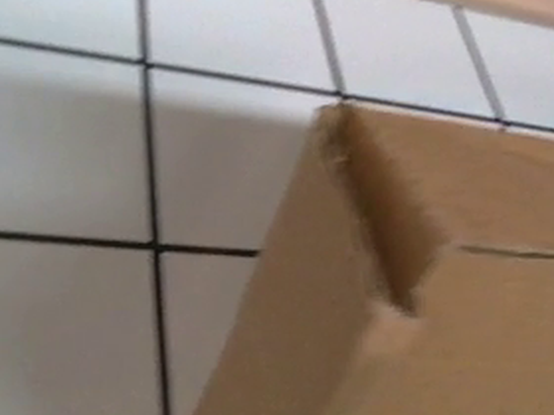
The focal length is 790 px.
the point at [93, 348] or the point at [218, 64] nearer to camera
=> the point at [93, 348]
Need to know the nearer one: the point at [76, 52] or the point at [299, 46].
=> the point at [76, 52]
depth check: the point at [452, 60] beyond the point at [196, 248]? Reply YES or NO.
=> YES
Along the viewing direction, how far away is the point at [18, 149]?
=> ~0.310 m
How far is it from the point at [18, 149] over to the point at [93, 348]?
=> ~0.089 m
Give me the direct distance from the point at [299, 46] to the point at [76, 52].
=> ~0.117 m
